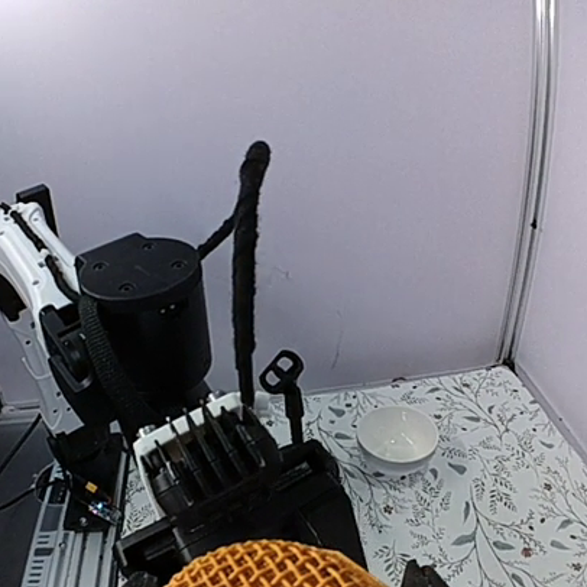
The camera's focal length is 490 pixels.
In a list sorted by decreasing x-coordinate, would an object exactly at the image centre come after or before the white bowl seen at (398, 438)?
After
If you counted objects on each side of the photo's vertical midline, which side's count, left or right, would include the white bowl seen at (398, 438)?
Right
